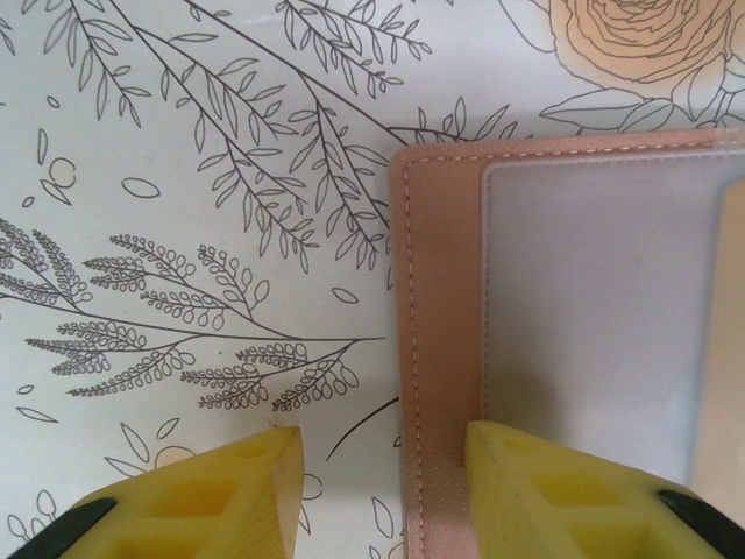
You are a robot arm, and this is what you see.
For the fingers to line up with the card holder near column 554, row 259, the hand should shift 0.033 m right.
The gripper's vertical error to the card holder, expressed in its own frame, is 0.036 m up.
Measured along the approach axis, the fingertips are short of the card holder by 0.013 m.
